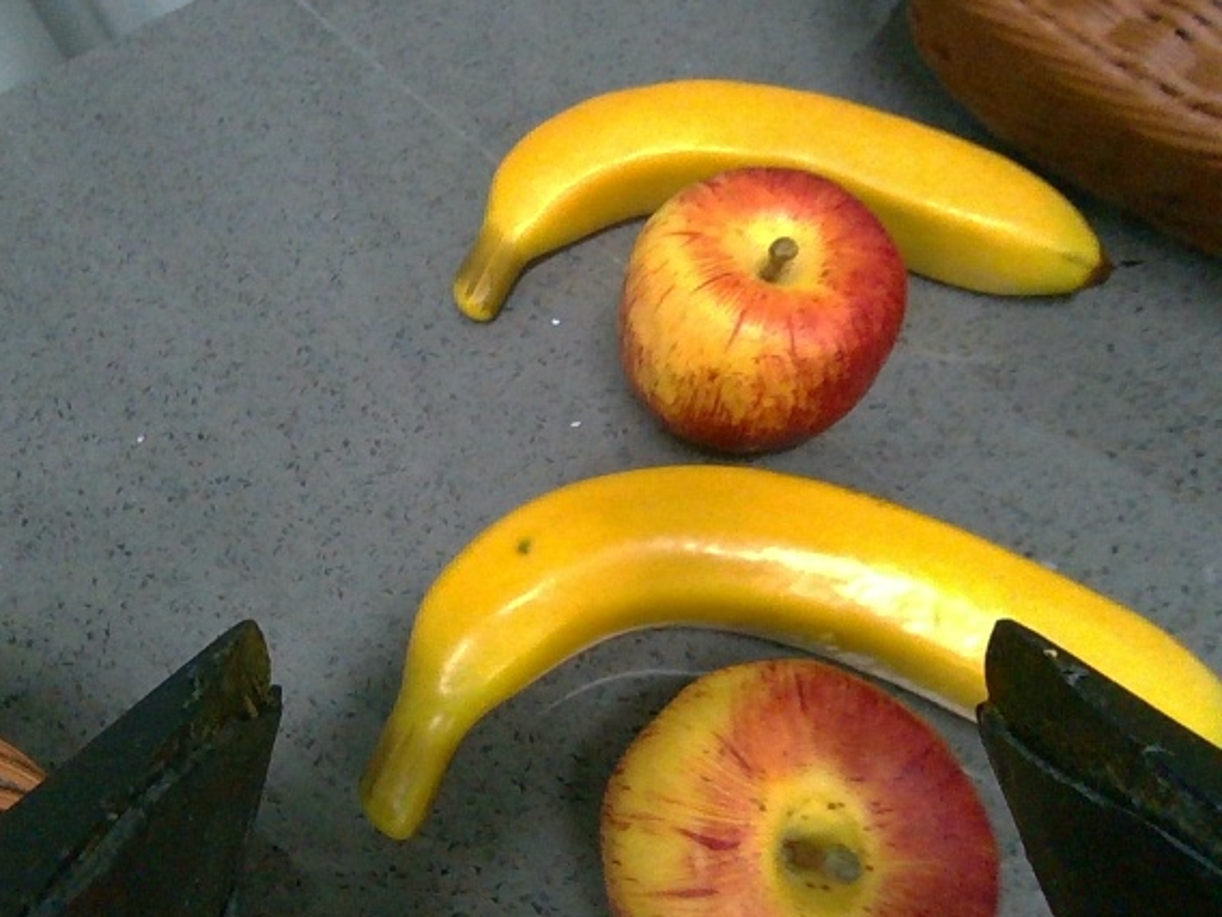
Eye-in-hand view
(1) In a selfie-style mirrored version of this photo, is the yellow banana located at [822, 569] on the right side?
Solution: no
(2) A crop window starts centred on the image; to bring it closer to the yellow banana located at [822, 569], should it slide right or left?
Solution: right
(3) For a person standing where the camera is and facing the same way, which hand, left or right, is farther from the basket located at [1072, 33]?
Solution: left
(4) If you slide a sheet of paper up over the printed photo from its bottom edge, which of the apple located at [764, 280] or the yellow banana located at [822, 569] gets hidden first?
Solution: the yellow banana
